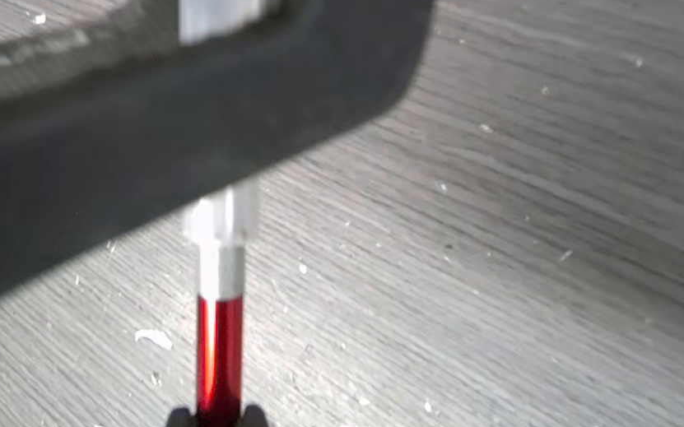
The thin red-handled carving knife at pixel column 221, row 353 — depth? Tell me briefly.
Estimated at 0.09 m.
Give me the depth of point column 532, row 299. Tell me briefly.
Point column 532, row 299 sits about 0.17 m away.
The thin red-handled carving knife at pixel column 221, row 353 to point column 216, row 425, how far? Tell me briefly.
About 0.01 m apart.
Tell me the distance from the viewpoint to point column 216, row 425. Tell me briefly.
I'd estimate 0.09 m.
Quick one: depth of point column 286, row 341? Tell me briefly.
Maybe 0.19 m.
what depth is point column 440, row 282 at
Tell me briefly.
I'd estimate 0.17 m.
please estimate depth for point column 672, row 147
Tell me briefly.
Roughly 0.16 m from the viewpoint.
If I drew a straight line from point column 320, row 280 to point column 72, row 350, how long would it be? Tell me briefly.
approx 0.11 m
